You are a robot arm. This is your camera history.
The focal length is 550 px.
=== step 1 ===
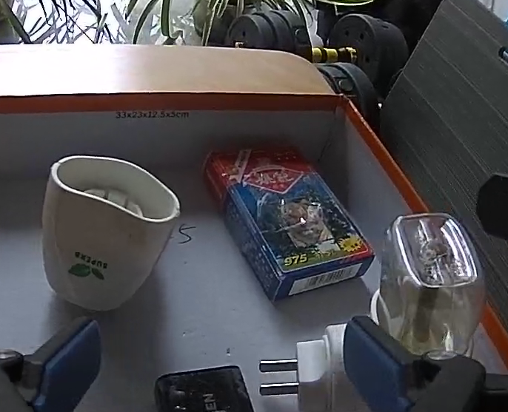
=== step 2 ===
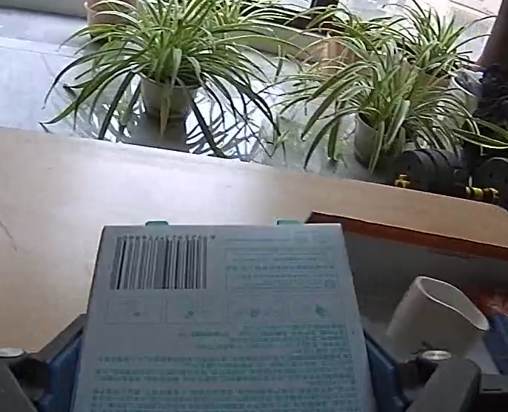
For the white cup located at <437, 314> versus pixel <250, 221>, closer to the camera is the white cup located at <437, 314>.
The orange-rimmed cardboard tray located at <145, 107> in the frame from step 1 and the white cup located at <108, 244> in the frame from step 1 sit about 10.2cm from each other.
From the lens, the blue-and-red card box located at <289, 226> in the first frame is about 28.0cm away.
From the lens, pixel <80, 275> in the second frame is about 34.3cm away.
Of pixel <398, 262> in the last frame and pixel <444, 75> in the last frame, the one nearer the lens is pixel <398, 262> in the last frame.
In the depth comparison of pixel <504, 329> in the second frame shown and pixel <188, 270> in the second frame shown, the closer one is pixel <188, 270> in the second frame shown.
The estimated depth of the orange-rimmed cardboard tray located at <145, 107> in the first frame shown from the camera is 28.7cm.
